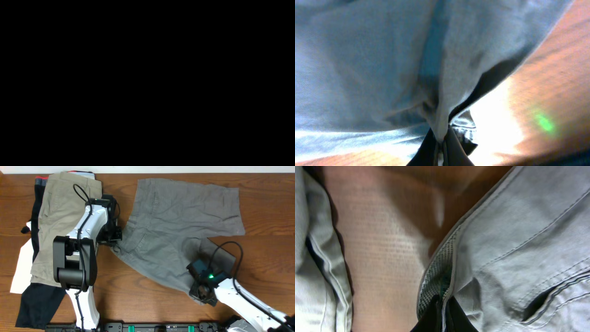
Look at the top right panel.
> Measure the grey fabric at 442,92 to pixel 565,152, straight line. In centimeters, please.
13.1 cm
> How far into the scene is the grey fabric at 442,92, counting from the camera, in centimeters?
9.9 cm
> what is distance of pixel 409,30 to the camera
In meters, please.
0.084 m
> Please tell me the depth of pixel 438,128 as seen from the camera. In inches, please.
3.4 in
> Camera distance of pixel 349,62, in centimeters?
9.2 cm
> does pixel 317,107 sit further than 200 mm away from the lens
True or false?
false
